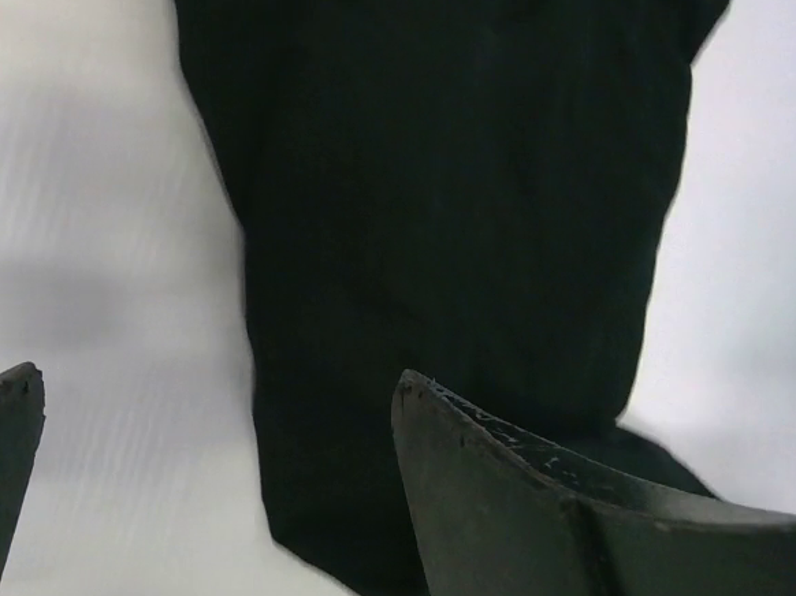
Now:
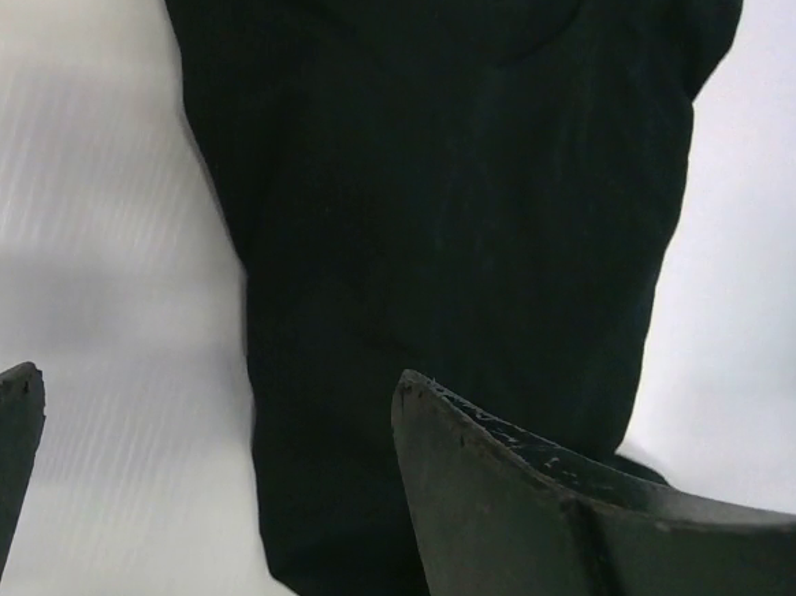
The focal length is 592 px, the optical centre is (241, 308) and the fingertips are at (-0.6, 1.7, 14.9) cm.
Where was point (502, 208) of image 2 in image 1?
[499, 168]
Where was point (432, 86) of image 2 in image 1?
[428, 43]
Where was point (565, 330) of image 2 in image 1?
[566, 290]
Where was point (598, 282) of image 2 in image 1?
[598, 242]
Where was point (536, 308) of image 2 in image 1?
[536, 268]
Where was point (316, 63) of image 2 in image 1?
[313, 19]
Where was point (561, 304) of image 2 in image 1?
[561, 263]
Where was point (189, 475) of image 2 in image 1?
[194, 472]
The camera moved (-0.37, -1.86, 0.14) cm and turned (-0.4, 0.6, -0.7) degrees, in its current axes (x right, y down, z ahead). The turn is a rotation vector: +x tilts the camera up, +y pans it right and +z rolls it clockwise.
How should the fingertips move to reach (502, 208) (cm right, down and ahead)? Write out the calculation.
In image 1: (499, 168)
Lens distortion: small
With the camera's turn undone = (499, 168) rotated by (0.4, -0.6, 0.7) degrees = (494, 167)
Disparity in y = 167 − 208 = -41 px
Pixels from centre = 167 − 308 = -141 px
Depth = (focal length × move down − pixels from centre × move ahead) ÷ disparity = (592 × (-1.86) − (-141) × 0.14) ÷ (-41) = (-1101.12 − (-19.74)) ÷ (-41) = -1081.38 ÷ (-41) = 26.4 cm
Right of the camera = (x − centre x) × depth ÷ focal length = (502 − 241) × 26.4 ÷ 592 = 11.6 cm
Down from the camera = (y − centre y) × depth ÷ focal length = (208 − 308) × 26.4 ÷ 592 = -4.5 cm
Offset = (right, down, depth) − fingertips = (11.6, -4.5, 26.4) − (-0.6, 1.7, 14.9) = (12.2, -6.2, 11.5) cm
Between the fingers? no
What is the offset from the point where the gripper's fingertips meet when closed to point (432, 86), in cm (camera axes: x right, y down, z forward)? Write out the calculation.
In image 1: (428, 43)
Lens distortion: small
With the camera's turn undone = (428, 43) rotated by (0.4, -0.6, 0.7) degrees = (425, 41)
Disparity in y = 41 − 86 = -45 px
Pixels from centre = 41 − 308 = -267 px
Depth = (focal length × move down − pixels from centre × move ahead) ÷ disparity = (592 × (-1.86) − (-267) × 0.14) ÷ (-45) = (-1101.12 − (-37.38)) ÷ (-45) = -1063.74 ÷ (-45) = 23.6 cm
Right of the camera = (x − centre x) × depth ÷ focal length = (432 − 241) × 23.6 ÷ 592 = 7.6 cm
Down from the camera = (y − centre y) × depth ÷ focal length = (86 − 308) × 23.6 ÷ 592 = -8.9 cm
Offset = (right, down, depth) − fingertips = (7.6, -8.9, 23.6) − (-0.6, 1.7, 14.9) = (8.2, -10.6, 8.7) cm
Between the fingers? no
